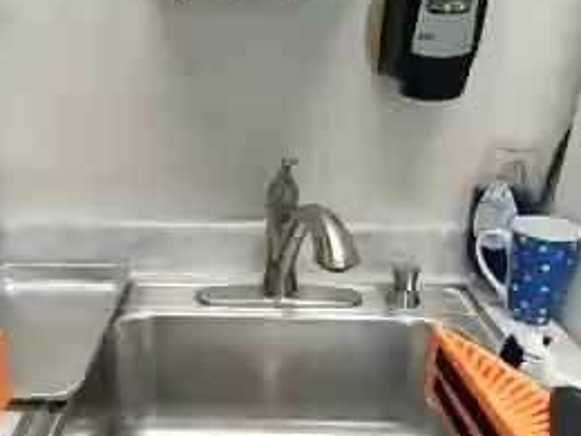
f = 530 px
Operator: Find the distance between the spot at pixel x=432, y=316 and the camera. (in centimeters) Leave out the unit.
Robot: 83.3
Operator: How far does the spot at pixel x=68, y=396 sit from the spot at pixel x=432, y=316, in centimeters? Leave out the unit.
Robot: 53.0
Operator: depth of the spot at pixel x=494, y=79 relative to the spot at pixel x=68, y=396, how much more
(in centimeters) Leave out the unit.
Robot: 25.5
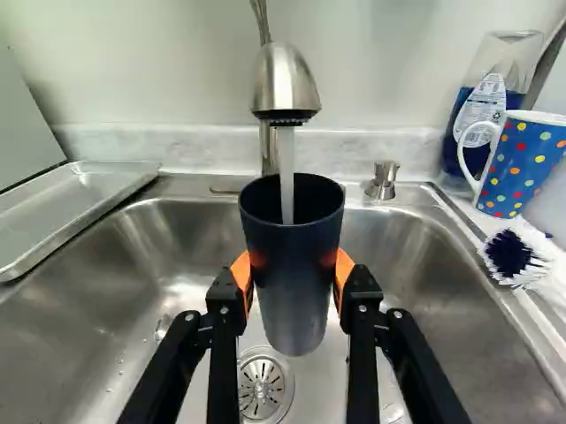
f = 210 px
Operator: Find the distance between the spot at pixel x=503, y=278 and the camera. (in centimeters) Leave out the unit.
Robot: 21.6
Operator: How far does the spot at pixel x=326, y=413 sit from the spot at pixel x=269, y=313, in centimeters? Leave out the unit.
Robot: 26.1
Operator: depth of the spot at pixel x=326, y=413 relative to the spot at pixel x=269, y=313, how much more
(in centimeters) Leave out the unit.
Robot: 13.9
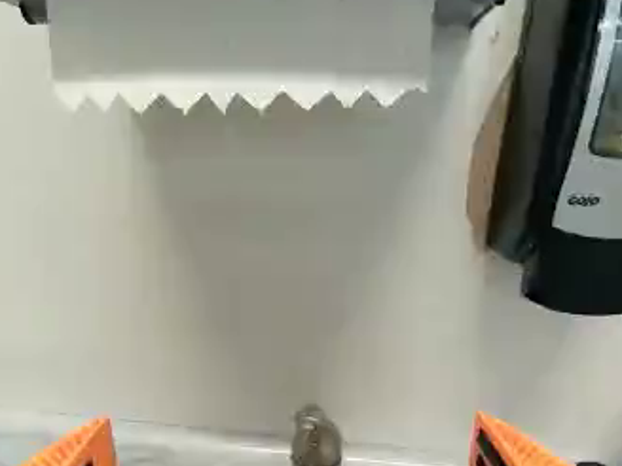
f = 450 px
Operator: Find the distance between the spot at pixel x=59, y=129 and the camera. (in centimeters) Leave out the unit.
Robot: 46.0
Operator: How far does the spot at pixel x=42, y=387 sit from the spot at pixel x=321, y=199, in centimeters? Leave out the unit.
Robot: 42.2
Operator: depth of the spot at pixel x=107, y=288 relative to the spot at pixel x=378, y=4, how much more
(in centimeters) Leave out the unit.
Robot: 25.4
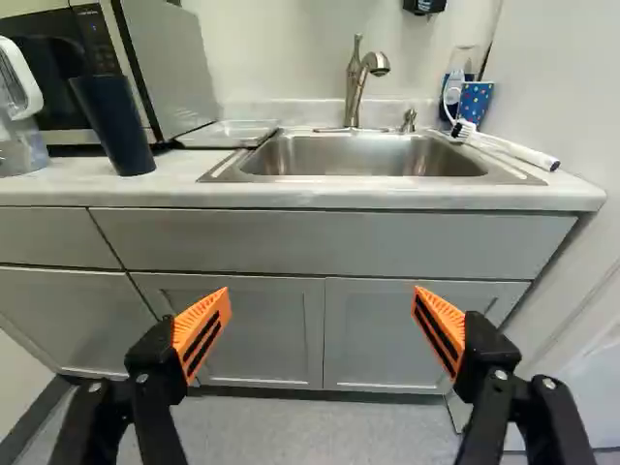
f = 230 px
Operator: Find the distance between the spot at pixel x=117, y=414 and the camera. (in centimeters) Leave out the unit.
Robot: 10.3
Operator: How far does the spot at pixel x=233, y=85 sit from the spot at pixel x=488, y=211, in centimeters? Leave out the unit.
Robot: 90.8
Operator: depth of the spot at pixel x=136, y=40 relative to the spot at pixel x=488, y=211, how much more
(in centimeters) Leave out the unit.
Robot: 6.5
